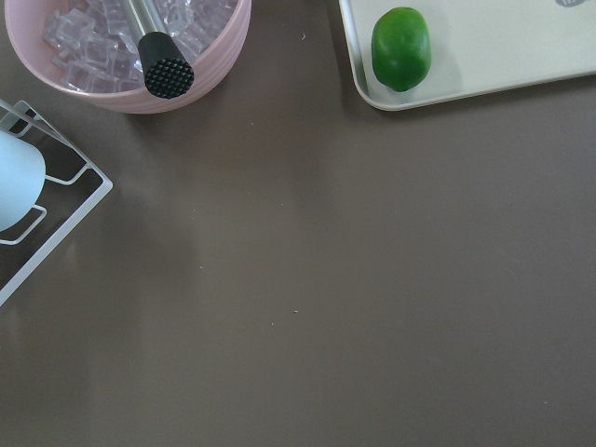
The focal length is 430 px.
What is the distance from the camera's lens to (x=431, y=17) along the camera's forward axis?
15.42 inches

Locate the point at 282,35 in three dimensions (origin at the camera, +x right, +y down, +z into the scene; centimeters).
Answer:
(-1.5, -17.9, 40.8)

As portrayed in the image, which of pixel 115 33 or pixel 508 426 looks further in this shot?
pixel 115 33

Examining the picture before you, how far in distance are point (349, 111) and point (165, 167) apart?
174 millimetres

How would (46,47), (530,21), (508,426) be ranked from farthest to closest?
(530,21) > (46,47) > (508,426)

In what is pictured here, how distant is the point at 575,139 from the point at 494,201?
0.086 metres

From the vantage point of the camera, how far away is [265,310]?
0.359 meters

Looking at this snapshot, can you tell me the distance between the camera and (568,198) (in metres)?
0.348

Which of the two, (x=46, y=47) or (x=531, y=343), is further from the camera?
(x=46, y=47)

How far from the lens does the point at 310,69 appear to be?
0.398m

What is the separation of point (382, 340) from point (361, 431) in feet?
0.231

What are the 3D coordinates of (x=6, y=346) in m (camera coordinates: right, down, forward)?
(-0.257, 0.106, 0.379)

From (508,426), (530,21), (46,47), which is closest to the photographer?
(508,426)

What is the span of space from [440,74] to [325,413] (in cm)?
30.0

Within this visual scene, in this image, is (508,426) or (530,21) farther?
(530,21)

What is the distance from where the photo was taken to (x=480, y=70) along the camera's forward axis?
0.376 m

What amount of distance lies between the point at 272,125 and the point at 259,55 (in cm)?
7.2

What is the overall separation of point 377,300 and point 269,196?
0.127 meters

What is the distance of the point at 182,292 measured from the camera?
37.0 centimetres

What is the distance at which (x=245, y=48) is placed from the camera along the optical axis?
0.410m

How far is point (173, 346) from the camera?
1.187 feet

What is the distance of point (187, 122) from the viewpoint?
40.2 cm

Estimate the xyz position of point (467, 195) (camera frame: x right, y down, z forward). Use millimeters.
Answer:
(140, -26, 358)
